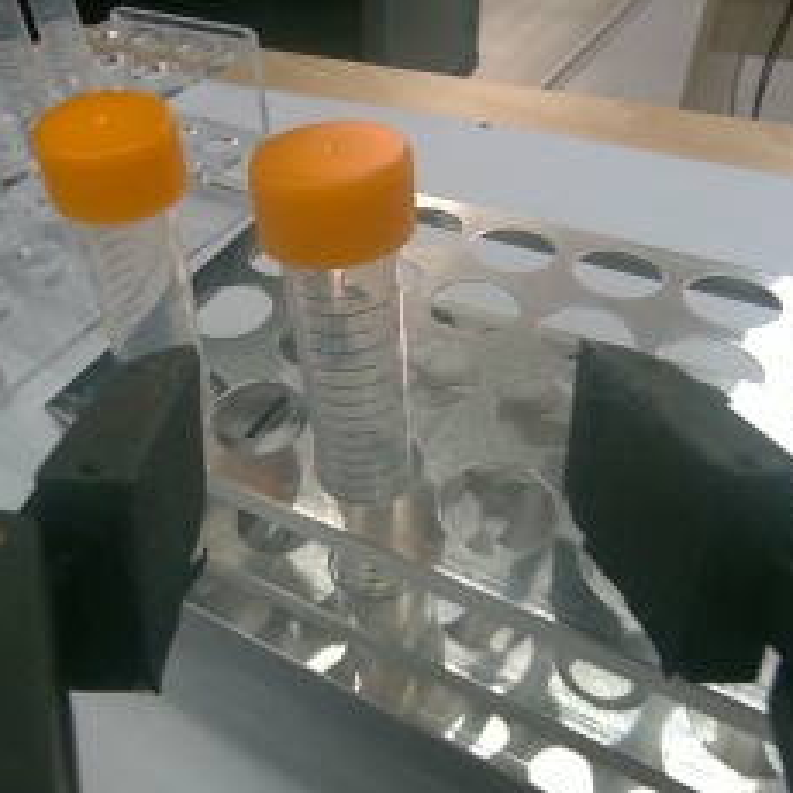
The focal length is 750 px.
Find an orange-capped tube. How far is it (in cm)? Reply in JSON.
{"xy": [332, 174], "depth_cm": 8.9}
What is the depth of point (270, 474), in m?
0.13
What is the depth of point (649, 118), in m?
0.42
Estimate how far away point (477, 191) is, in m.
0.33
